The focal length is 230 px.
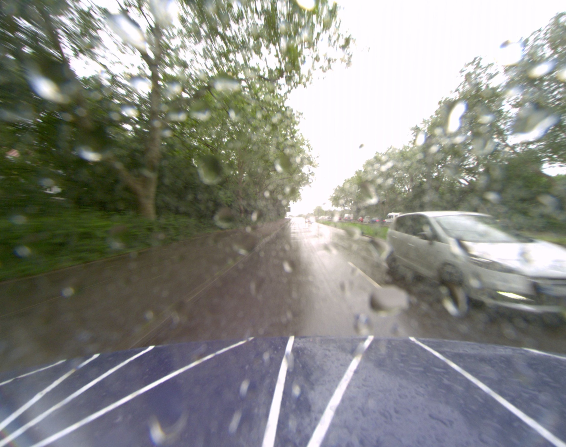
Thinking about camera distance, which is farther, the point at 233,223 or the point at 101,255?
the point at 233,223

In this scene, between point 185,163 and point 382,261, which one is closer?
point 382,261

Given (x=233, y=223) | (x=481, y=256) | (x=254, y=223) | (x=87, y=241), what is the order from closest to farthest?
(x=481, y=256)
(x=87, y=241)
(x=233, y=223)
(x=254, y=223)

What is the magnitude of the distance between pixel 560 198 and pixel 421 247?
33.9m

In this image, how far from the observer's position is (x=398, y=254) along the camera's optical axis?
19.3ft

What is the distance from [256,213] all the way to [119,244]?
26.6 m

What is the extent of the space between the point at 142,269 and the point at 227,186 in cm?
1833

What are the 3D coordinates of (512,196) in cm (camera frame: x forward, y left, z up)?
(2744, -2820, 328)

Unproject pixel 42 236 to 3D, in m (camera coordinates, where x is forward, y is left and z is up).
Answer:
(5.99, 5.86, -0.32)

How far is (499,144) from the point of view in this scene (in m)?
25.1

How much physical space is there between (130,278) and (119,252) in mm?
3423

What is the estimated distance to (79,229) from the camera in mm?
7272

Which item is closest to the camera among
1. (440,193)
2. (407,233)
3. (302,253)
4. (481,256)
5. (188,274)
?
(481,256)

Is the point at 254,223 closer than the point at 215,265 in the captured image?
No

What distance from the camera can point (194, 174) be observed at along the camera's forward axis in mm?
19409

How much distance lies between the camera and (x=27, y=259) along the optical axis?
5.80 m

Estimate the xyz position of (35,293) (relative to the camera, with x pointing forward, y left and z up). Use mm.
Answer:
(4978, 4999, -1403)

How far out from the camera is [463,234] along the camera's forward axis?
5.49 metres

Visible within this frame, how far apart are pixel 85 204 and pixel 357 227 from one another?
778 inches

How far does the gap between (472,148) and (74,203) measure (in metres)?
37.0

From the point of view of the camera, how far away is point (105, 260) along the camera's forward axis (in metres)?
7.91

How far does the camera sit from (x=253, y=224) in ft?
110

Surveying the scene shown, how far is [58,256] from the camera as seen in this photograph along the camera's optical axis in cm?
647
